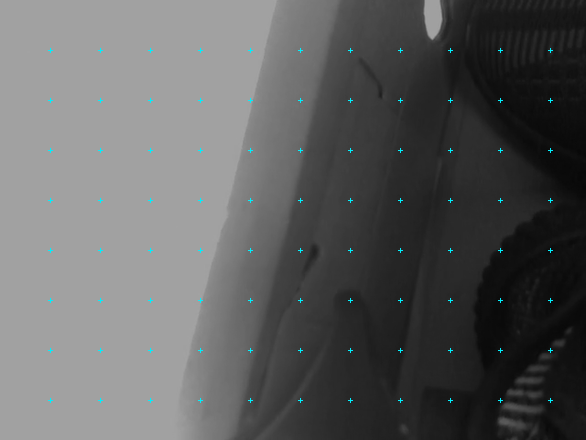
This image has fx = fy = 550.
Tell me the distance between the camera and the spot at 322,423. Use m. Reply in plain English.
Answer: The distance between the lens and the spot at 322,423 is 0.056 m.
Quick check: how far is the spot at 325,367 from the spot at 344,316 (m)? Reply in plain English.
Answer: Taking depth into account, the spot at 325,367 and the spot at 344,316 are 0.021 m apart.
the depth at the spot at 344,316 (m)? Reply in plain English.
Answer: The spot at 344,316 sits 0.096 m from the camera.
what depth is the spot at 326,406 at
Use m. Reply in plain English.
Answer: In camera coordinates, the spot at 326,406 has a depth of 0.062 m.
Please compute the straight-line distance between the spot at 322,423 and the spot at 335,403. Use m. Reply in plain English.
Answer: The straight-line distance between the spot at 322,423 and the spot at 335,403 is 0.007 m.
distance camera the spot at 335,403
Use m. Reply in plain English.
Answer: The spot at 335,403 appears at a camera distance of 0.063 m.
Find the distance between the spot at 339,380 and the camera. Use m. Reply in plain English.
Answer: Measured from the camera, the spot at 339,380 is 0.071 m away.
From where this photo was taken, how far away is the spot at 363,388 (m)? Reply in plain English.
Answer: The estimated depth of the spot at 363,388 from the camera is 0.069 m.
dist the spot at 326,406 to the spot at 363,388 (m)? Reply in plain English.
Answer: Measured point to point, the spot at 326,406 and the spot at 363,388 are 0.009 m apart.
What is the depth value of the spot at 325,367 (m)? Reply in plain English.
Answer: Looking through the camera, the spot at 325,367 is about 0.076 m away.
